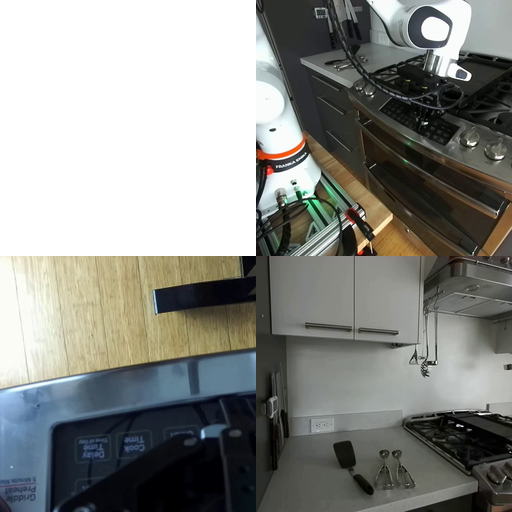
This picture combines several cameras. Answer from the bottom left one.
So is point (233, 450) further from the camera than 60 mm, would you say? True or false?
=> True.
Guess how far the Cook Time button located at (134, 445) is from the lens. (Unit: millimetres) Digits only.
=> 175
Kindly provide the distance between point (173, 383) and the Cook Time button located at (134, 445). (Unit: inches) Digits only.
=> 1.6
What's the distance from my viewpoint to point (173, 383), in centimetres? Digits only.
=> 17.8
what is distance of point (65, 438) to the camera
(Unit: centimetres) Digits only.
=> 18.1
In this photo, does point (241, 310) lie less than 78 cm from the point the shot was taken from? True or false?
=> False.
